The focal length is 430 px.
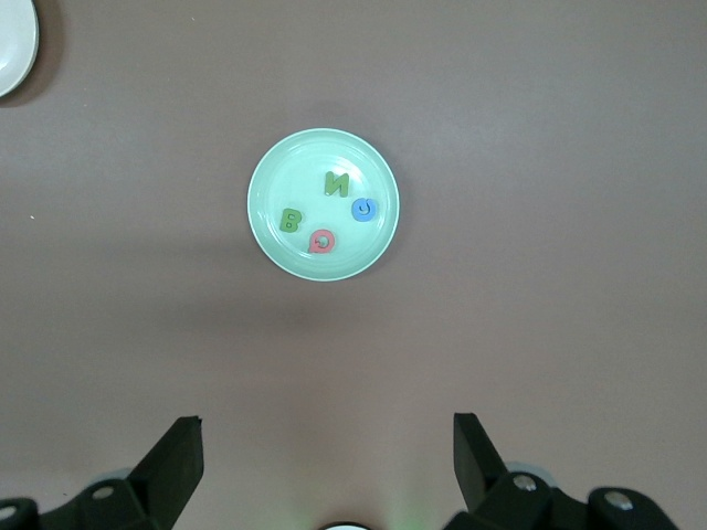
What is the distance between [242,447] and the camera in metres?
0.66

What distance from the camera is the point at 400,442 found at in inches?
25.52

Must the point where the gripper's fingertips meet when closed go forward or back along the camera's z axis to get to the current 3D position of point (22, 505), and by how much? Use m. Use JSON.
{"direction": "back", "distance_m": 0.065}

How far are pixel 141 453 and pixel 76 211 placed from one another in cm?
38.2

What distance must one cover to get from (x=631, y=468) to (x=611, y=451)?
4.4 centimetres

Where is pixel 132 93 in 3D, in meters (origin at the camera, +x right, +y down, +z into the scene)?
(-0.296, -0.230, 0.561)

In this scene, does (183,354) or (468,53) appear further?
(183,354)

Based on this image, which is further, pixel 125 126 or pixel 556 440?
pixel 556 440

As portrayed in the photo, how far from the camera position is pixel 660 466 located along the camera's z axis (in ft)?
2.11

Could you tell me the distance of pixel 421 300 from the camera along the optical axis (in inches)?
23.77

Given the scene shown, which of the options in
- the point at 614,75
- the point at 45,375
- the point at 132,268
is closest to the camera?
the point at 614,75

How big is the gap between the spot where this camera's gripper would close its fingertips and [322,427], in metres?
0.52

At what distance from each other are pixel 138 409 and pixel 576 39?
2.628ft

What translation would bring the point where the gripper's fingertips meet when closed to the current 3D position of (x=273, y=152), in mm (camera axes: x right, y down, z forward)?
(-95, -206, 385)

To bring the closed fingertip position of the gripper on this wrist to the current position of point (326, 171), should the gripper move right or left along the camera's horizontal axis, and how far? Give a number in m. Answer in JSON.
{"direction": "left", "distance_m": 0.028}

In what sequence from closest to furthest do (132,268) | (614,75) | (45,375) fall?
(614,75), (132,268), (45,375)

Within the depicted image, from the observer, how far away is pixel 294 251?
0.59m

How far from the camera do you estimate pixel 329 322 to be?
61.4 centimetres

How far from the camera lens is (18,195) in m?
0.59

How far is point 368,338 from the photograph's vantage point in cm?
61.7

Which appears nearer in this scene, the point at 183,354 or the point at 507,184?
the point at 507,184

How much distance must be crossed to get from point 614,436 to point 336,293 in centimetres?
47.1

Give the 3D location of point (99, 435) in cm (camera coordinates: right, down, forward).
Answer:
(-40.1, 26.5, 66.4)

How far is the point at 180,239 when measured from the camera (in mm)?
597

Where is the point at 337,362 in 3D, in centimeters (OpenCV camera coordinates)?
(-2.7, 14.0, 62.6)

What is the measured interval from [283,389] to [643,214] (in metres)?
0.56

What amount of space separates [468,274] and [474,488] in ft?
1.61
